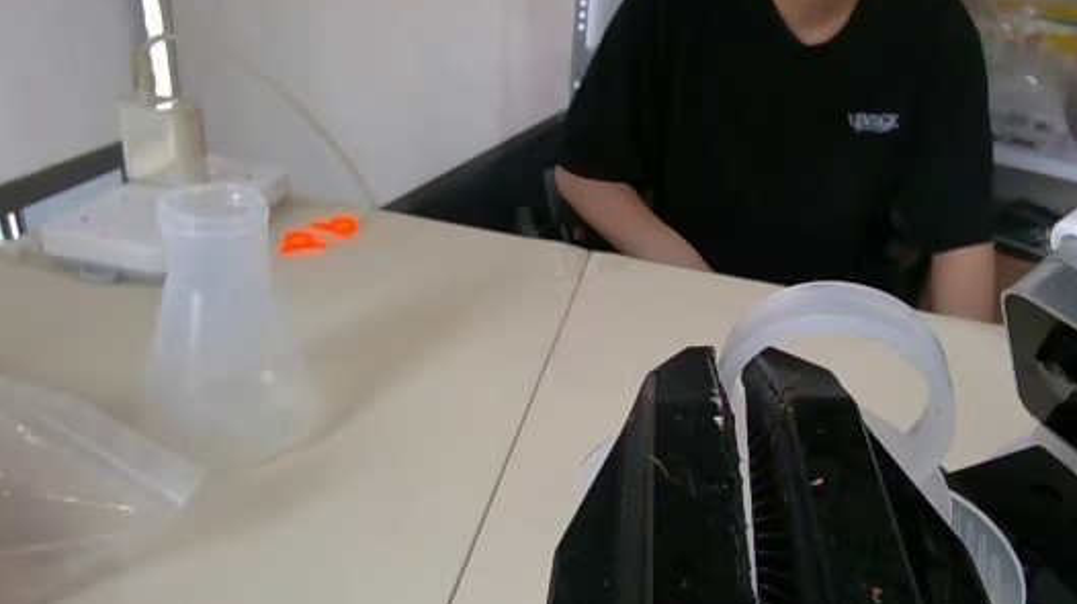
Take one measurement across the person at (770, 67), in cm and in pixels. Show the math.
True size: about 47.2 cm
Endpoints: (588, 67), (985, 67)
Size in the image = 985 - 588 = 397 px
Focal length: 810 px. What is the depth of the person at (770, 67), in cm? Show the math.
Depth = focal length * true size / size in the image = 810 * 47.2 / 397 = 96.3 cm
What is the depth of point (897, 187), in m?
0.99
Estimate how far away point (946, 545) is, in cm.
6.8
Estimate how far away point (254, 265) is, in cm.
39.0
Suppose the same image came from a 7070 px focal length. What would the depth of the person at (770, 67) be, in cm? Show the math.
Depth = focal length * true size / size in the image = 7070 * 47.2 / 397 = 840.6 cm
